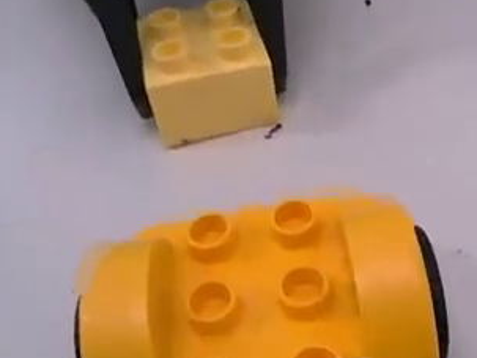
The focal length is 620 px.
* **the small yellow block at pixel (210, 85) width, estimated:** 31 millimeters.
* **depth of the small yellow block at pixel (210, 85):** 155 millimeters.
